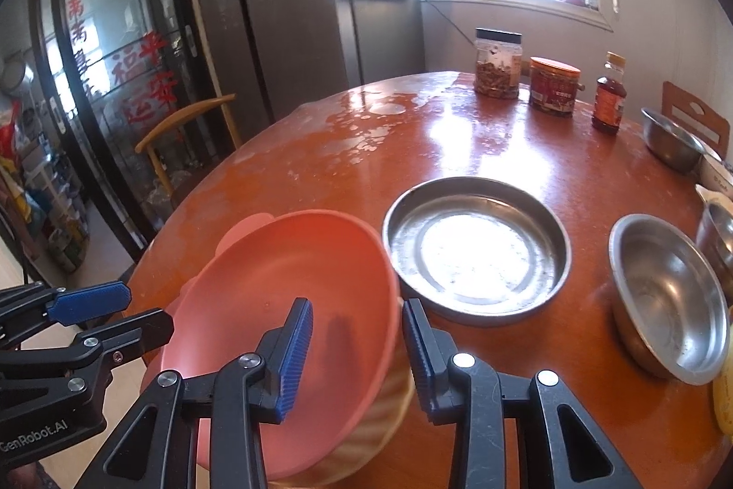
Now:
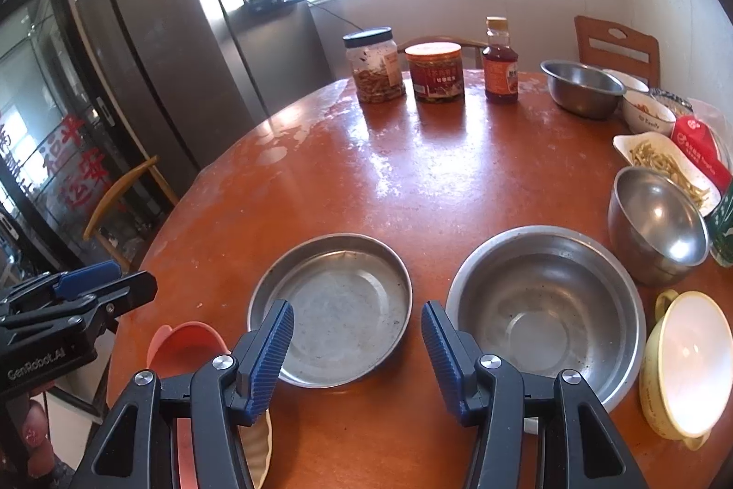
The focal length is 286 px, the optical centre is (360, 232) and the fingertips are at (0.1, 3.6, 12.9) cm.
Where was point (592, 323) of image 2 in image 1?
[687, 316]
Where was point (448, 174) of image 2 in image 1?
[552, 176]
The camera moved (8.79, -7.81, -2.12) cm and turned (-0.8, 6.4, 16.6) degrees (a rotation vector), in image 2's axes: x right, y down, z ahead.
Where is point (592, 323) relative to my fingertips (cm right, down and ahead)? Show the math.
In image 1: (687, 316)
Lens distortion: too large to triangulate
Depth ~ 15.2 cm
Right of the camera ~ 17.3 cm
Down from the camera ~ 6.8 cm
From the fingertips = (right, down, depth) - fingertips = (17.3, 6.8, 15.2) - (0.1, 3.6, 12.9) = (17.2, 3.2, 2.3) cm
Is that point where the fingertips would close? no
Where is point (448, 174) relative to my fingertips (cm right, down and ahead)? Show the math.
In image 1: (552, 176)
Lens distortion: too large to triangulate
Depth ~ 31.6 cm
Right of the camera ~ 10.3 cm
Down from the camera ~ -6.7 cm
From the fingertips = (right, down, depth) - fingertips = (10.3, -6.7, 31.6) - (0.1, 3.6, 12.9) = (10.2, -10.3, 18.7) cm
Is that point where the fingertips would close? no
